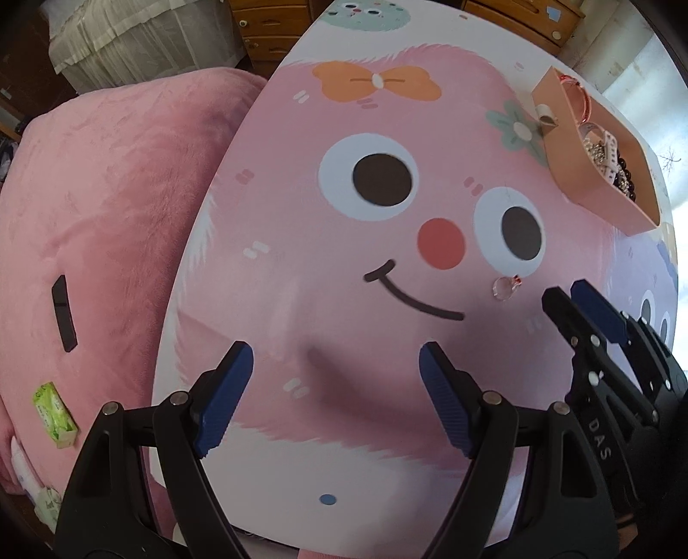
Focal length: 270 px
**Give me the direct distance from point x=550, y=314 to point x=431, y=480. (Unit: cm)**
14 cm

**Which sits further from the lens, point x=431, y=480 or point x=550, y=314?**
point x=431, y=480

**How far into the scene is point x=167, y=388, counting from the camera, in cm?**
16 cm

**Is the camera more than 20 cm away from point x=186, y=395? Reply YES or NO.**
NO

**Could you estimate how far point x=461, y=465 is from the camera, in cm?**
14 cm

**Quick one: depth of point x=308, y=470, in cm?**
14 cm

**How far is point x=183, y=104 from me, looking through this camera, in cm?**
34 cm

